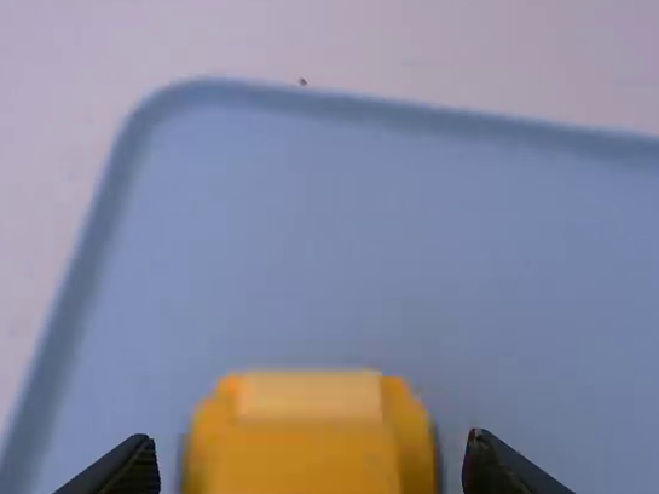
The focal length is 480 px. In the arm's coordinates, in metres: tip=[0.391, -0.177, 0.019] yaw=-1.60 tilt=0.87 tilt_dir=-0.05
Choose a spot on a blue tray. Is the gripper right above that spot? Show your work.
Blue tray: pixel (318, 230)
Spot straight below the gripper: (309, 458)
Gap right in the picture ≈ 0.006 m
Gap up in the picture ≈ 0.082 m
Picture right, in the arm's axes = (cos(yaw), sin(yaw)) = (cos(-1.60), sin(-1.60)) = (-0.029, -1.000)
Picture up, in the arm's axes = (-sin(yaw), cos(yaw)) = (1.000, -0.029)
Move = gap right × picture right + gap up × picture up = 0.006 × (-0.029, -1.000) + 0.082 × (1.000, -0.029) = (0.082, -0.008) m
Goal = tip + move = (0.391, -0.177) + (0.082, -0.008) = (0.473, -0.185) m
Length of the move = √(0.082² + (-0.008)²) = 0.082 m
Lined up (within 0.02 m)? 0.082 ≥ 0.02, so no
